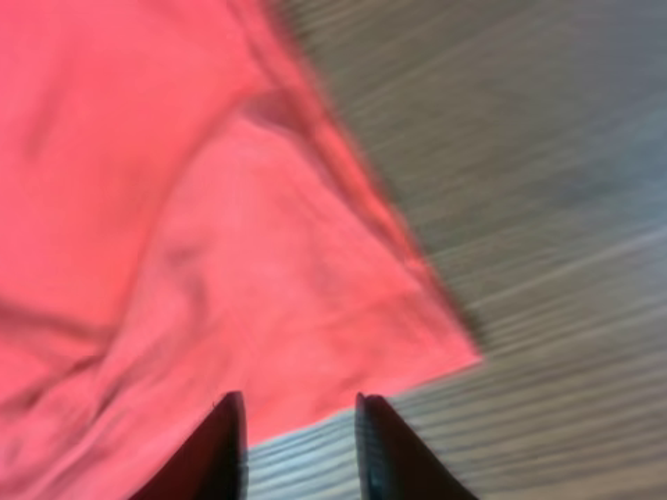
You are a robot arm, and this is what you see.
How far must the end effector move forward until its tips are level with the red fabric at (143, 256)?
12 cm
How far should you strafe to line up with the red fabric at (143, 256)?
left by 8 cm
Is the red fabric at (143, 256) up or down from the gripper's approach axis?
down
